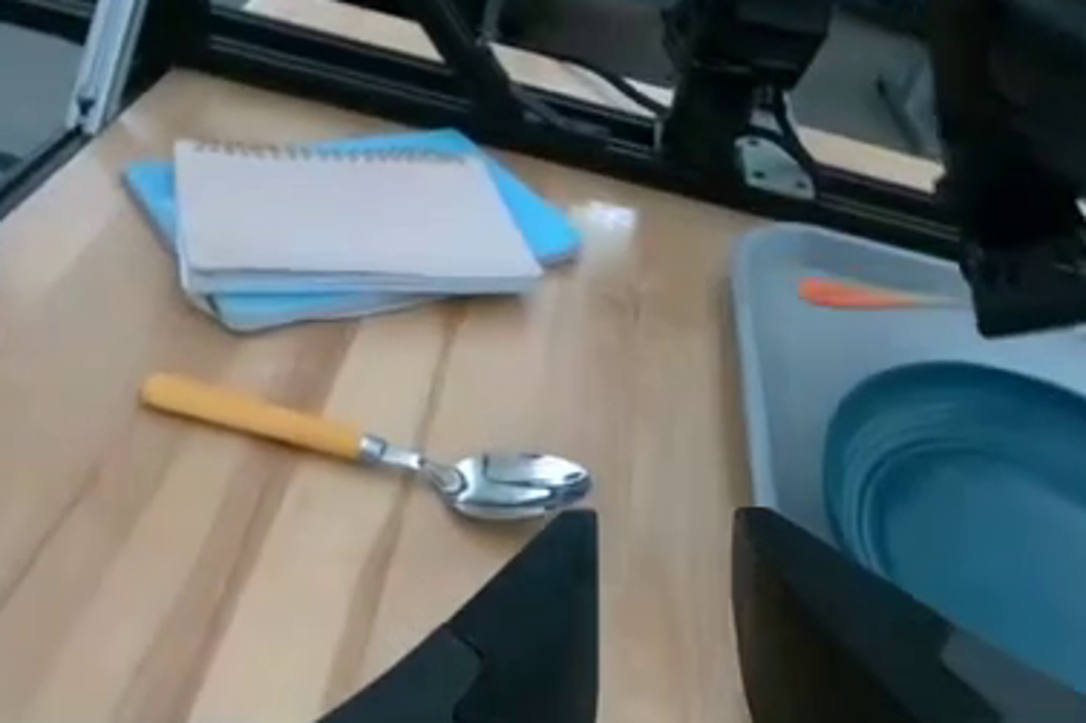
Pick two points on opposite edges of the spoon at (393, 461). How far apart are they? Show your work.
True size ≈ 17.2 cm
Edge pixels: (161, 411), (580, 501)
Apparent size = √((580 − 161)² + (501 − 411)²) = 429 px
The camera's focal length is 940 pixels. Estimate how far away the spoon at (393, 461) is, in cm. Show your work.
Distance from the camera = focal length × true size / apparent size = 940 × 17.2 / 429 = 37.7 cm
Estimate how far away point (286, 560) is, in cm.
33.6
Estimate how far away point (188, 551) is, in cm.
32.8
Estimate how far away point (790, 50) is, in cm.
57.6
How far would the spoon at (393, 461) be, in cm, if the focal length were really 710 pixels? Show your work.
Distance from the camera = focal length × true size / apparent size = 710 × 17.2 / 429 = 28.5 cm
